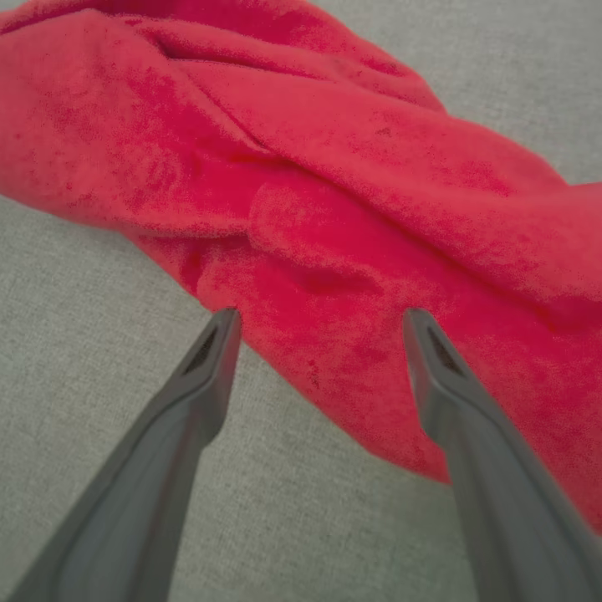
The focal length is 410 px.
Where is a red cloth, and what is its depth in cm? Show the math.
Pixel: (369, 191)
Endpoints: (346, 432), (489, 130)
Apparent size = √((489 - 346)² + (432 - 130)²) = 334 px
True size ≈ 11.0 cm
Distance = focal length · true size / apparent size = 410 · 11.0 / 334 = 13.5 cm
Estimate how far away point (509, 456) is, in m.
0.066
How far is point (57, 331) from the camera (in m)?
0.181
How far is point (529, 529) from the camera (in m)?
0.057
